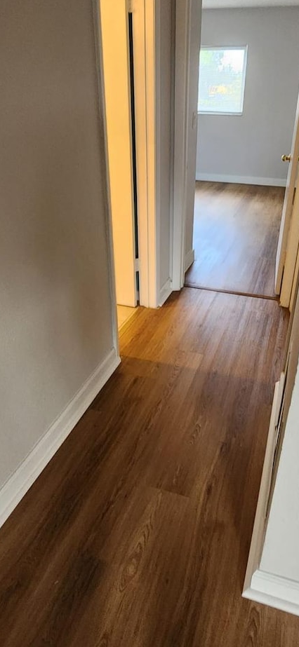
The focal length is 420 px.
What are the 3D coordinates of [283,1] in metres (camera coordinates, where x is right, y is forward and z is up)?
(1.63, 4.65, 3.94)

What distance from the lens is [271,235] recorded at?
13.7 ft

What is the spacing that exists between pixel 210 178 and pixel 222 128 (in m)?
0.77

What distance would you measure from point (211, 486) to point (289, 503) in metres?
0.59

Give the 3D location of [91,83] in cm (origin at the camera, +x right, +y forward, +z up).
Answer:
(-23, 157, 95)

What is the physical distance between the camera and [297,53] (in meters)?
5.13

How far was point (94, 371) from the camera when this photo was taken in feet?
6.85

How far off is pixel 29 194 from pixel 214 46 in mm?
5607

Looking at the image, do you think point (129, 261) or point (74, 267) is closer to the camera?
point (74, 267)

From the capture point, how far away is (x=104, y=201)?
187 cm

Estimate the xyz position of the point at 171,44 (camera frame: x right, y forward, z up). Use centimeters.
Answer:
(13, 228, 163)

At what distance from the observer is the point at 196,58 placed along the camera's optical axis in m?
2.55

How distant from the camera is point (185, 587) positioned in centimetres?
135

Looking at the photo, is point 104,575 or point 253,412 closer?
point 104,575

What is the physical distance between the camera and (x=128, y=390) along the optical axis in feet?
7.04

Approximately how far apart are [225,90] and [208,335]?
15.9 ft

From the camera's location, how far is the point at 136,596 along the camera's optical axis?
4.39ft

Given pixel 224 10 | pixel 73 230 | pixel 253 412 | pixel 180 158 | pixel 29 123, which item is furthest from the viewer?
pixel 224 10

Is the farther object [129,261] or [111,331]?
[129,261]

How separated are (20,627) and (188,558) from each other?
0.51m

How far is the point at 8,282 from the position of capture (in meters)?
1.34

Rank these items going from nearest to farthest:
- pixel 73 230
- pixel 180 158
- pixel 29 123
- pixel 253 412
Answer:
pixel 29 123 → pixel 73 230 → pixel 253 412 → pixel 180 158

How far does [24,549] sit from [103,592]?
305 mm
